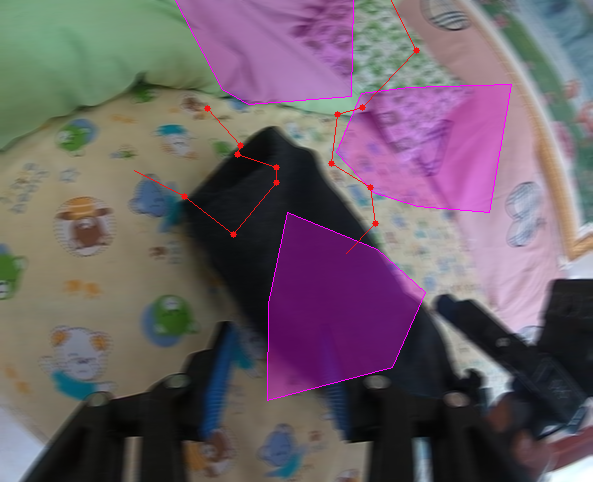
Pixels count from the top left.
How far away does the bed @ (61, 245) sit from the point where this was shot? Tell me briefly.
The camera is 8.9 cm from the bed @ (61, 245).

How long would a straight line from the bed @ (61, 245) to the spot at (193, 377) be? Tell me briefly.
Around 8.7 cm.

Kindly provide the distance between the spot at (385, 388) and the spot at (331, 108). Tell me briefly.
41.6 cm or so.

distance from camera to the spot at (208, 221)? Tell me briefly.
Its depth is about 12.9 cm.

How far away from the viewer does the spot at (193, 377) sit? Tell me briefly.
The spot at (193, 377) sits about 7.4 cm away.

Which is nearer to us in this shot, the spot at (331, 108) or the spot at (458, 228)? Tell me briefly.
The spot at (331, 108), by the look of it.

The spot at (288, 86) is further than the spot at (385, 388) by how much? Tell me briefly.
The spot at (288, 86) is farther by 21.6 cm.

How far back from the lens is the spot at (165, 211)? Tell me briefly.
It's about 14.0 cm away.

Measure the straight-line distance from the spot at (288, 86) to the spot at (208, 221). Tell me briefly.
Just about 23.7 cm.

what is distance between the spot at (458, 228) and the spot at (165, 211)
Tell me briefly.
approx 73.1 cm

